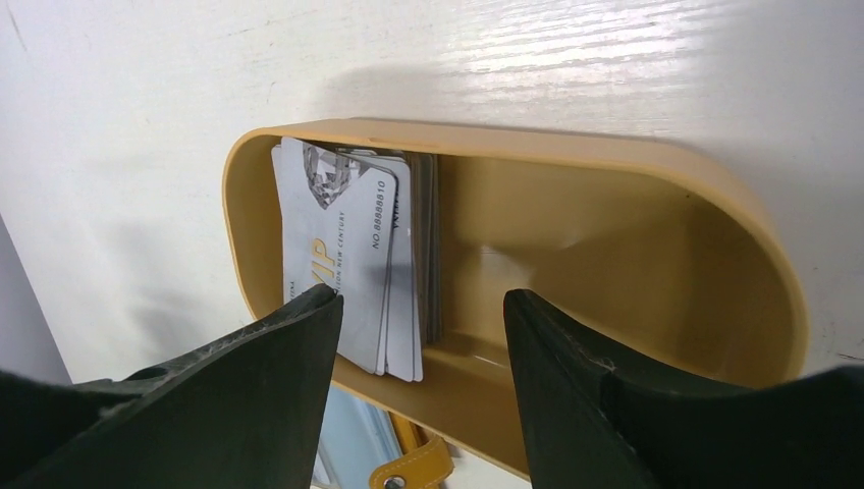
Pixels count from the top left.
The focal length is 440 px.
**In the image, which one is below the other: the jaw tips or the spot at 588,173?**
the jaw tips

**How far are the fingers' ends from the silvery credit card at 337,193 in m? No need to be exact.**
0.05m

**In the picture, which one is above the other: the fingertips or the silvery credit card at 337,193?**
the silvery credit card at 337,193

